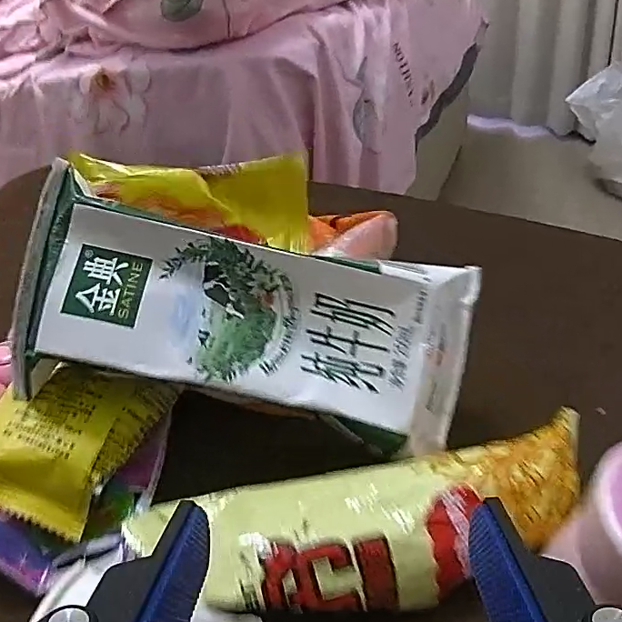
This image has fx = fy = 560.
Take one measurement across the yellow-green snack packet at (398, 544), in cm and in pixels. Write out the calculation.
Physical span ≈ 4.6 cm
Edges: (379, 466), (414, 609)
Span in pixels = √((414 - 379)² + (609 - 466)²) = 147 px
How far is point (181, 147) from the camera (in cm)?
46.7
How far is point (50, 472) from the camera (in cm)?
16.7
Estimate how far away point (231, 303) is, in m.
0.186
